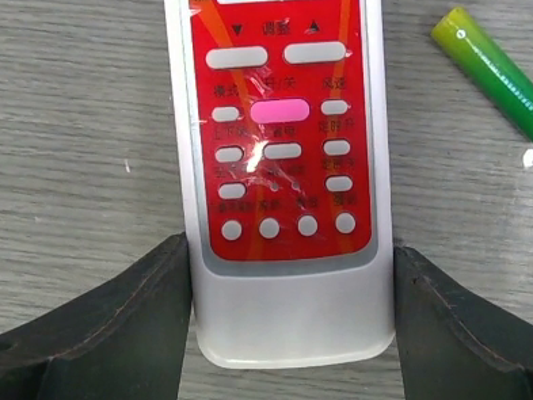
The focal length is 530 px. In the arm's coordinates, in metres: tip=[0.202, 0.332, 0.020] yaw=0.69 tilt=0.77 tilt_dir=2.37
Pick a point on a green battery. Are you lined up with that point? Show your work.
Green battery: pixel (499, 76)
Going straight down, the gripper lands at: (293, 257)
Gap right in the picture ≈ 0.054 m
Gap up in the picture ≈ 0.049 m
Picture right, in the arm's axes = (cos(yaw), sin(yaw)) = (cos(0.69), sin(0.69)) = (0.771, 0.637)
Picture up, in the arm's axes = (-sin(yaw), cos(yaw)) = (-0.637, 0.771)
Move = gap right * picture right + gap up * picture up = 0.054 * (0.771, 0.637) + 0.049 * (-0.637, 0.771) = (0.010, 0.072) m
Target = tip + move = (0.202, 0.332) + (0.010, 0.072) = (0.212, 0.404) m
Length of the move = sqrt(0.010^2 + 0.072^2) = 0.073 m
Lined up (within 0.02 m)? 0.073 >= 0.02, so no
